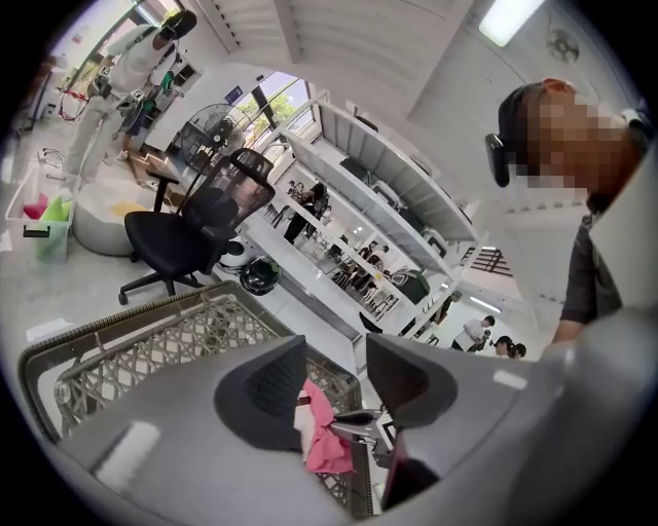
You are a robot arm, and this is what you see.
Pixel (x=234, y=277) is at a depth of 1.251 meters.
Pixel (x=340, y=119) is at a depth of 1.076 meters.
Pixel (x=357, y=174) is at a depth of 1.193 meters.
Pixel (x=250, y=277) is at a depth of 1.252 meters.
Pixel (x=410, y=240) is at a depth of 1.232 meters.
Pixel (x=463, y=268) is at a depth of 1.102 meters.
